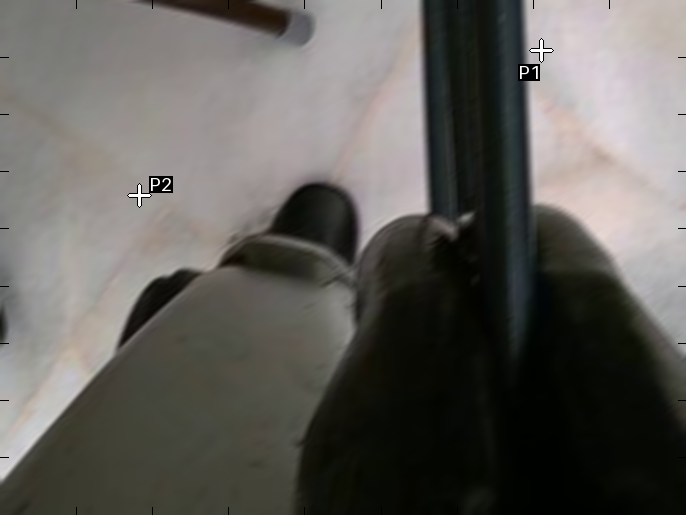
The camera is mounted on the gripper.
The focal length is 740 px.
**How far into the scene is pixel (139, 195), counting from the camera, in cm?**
60.7 centimeters

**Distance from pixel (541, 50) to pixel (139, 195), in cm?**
34.8 centimeters

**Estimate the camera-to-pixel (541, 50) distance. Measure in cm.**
58.0 centimeters

